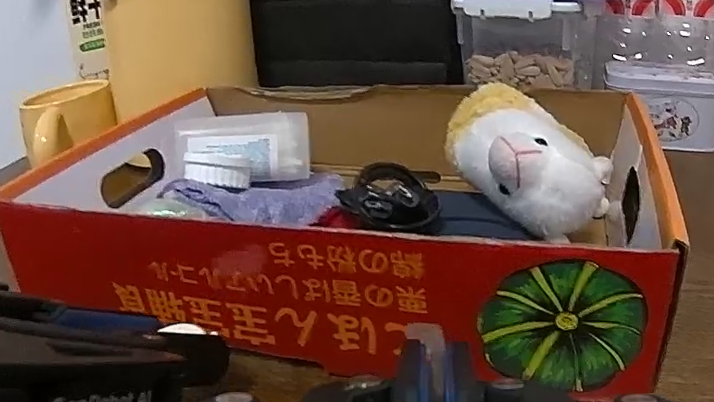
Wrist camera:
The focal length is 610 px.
Does the part of the orange-edged cardboard box at pixel column 578, row 316 lie within pixel columns 0 to width / 2?

No.

Would the left arm have the shorter reach to the yellow-and-white plush, if arms stood at the photo's left and right edges?

No.

